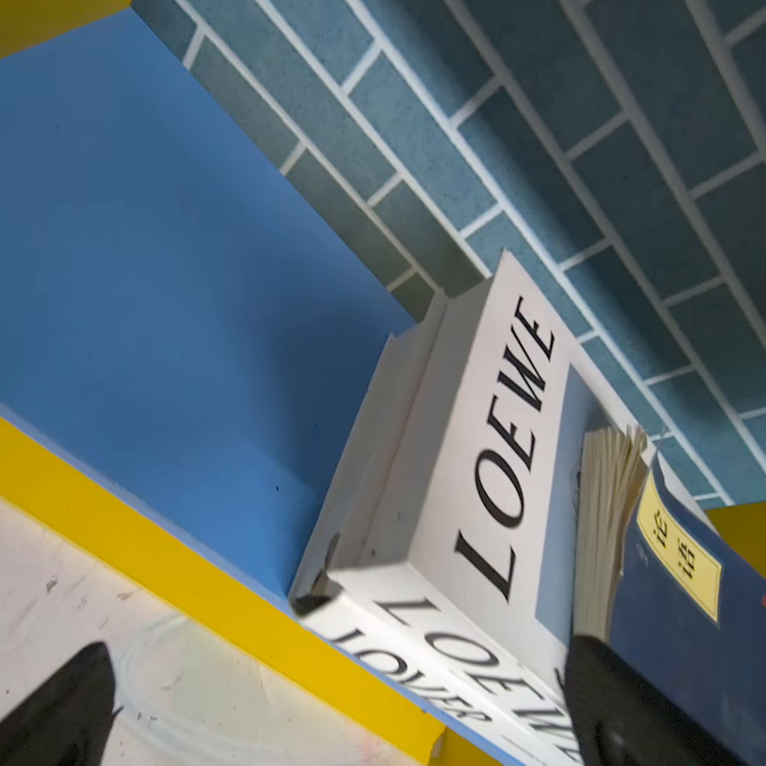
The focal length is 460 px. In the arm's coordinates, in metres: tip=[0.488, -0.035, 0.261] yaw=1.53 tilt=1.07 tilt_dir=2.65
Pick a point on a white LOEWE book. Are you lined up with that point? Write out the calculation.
White LOEWE book: pixel (435, 578)
Spot straight below the gripper: (63, 643)
Error right in the picture ≈ 0.058 m
Error up in the picture ≈ 0.019 m
Picture right, in the arm's axes = (cos(yaw), sin(yaw)) = (cos(1.53), sin(1.53)) = (0.041, 0.999)
Picture up, in the arm's axes = (-sin(yaw), cos(yaw)) = (-0.999, 0.041)
Move = error right × picture right + error up × picture up = 0.058 × (0.041, 0.999) + 0.019 × (-0.999, 0.041) = (-0.017, 0.059) m
New position = tip + move = (0.488, -0.035) + (-0.017, 0.059) = (0.471, 0.024) m
Distance to move = √((-0.017)² + 0.059²) = 0.061 m
Lined up (within 0.02 m)? 0.061 ≥ 0.02, so no
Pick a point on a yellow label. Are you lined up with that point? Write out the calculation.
Yellow label: pixel (693, 566)
Spot straight below the gripper: (63, 643)
Error right in the picture ≈ 0.243 m
Error up in the picture ≈ 0.032 m
Picture right, in the arm's axes = (cos(yaw), sin(yaw)) = (cos(1.53), sin(1.53)) = (0.041, 0.999)
Picture up, in the arm's axes = (-sin(yaw), cos(yaw)) = (-0.999, 0.041)
Move = error right × picture right + error up × picture up = 0.243 × (0.041, 0.999) + 0.032 × (-0.999, 0.041) = (-0.022, 0.244) m
New position = tip + move = (0.488, -0.035) + (-0.022, 0.244) = (0.466, 0.209) m
Distance to move = √((-0.022)² + 0.244²) = 0.245 m
Lined up (within 0.02 m)? 0.245 ≥ 0.02, so no
